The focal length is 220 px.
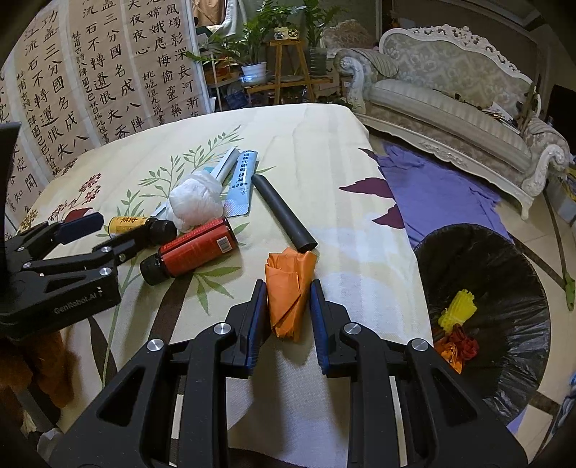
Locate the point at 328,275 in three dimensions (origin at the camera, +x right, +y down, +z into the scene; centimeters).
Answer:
(2.4, 2.7, 13.4)

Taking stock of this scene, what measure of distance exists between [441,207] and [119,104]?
1713 millimetres

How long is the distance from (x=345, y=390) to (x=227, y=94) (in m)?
1.648

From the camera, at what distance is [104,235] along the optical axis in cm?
17.7

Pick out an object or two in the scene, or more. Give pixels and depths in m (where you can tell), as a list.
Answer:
- red bottle (194, 248): 0.134 m
- white tissue wad (194, 205): 0.148 m
- sofa (450, 104): 0.974 m
- black-lined trash bin (504, 259)
- crumpled orange paper (288, 288): 0.111 m
- black tube (284, 212): 0.163 m

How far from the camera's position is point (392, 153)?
1378 mm

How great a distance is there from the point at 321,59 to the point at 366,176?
1.375 meters

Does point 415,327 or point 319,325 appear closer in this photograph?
point 319,325

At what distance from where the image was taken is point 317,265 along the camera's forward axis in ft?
0.459

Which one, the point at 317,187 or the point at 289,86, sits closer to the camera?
the point at 317,187

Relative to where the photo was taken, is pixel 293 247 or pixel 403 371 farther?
pixel 293 247

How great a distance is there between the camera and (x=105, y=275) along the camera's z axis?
0.257ft

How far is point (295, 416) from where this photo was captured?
82 mm

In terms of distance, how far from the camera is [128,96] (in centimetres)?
68.3

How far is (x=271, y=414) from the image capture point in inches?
3.29

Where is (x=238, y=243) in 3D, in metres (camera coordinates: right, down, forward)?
(-0.037, 0.008, 0.157)

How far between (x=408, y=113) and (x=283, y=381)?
162.4 cm

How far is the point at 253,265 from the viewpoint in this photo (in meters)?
0.145
